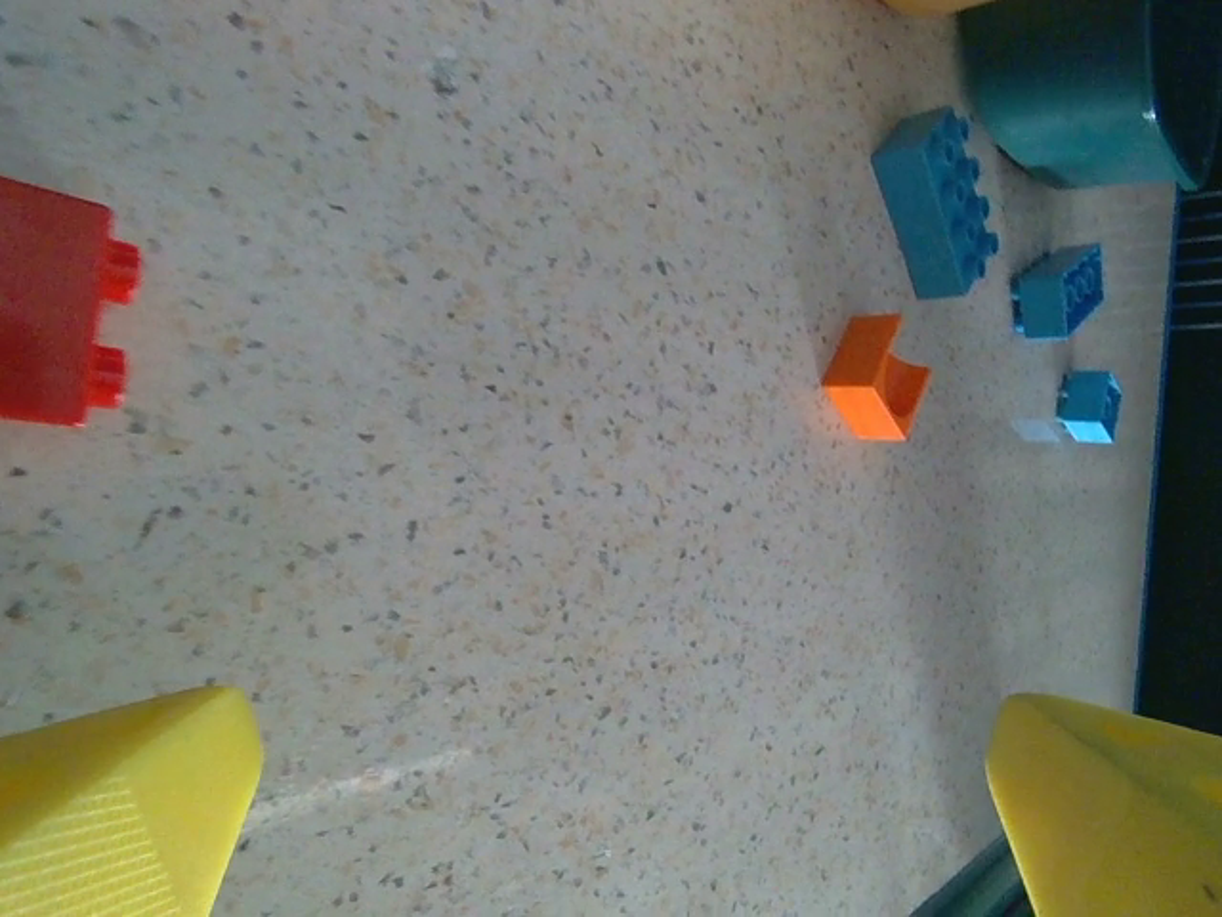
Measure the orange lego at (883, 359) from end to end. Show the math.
Physical size ≈ 4.4 cm
Opposite edges: (855, 435), (900, 315)
Size in pixels = √((900 - 855)² + (435 - 315)²) = 128 px
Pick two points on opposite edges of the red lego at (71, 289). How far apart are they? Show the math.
Physical size ≈ 3.1 cm
Opposite edges: (71, 195), (71, 425)
Size in pixels = 425 - 195 = 230 px
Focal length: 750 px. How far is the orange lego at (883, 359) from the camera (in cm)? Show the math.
Distance = focal length × physical size / size in pixels = 750 × 4.4 / 128 = 25.8 cm
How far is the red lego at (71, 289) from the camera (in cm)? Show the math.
Distance = focal length × physical size / size in pixels = 750 × 3.1 / 230 = 10.1 cm
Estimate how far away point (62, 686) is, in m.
0.116
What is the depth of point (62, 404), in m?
0.101
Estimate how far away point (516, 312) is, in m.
0.169
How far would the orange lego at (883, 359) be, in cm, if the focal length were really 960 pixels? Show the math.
Distance = focal length × physical size / size in pixels = 960 × 4.4 / 128 = 33.0 cm
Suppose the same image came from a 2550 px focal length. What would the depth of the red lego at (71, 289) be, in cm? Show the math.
Distance = focal length × physical size / size in pixels = 2550 × 3.1 / 230 = 34.4 cm
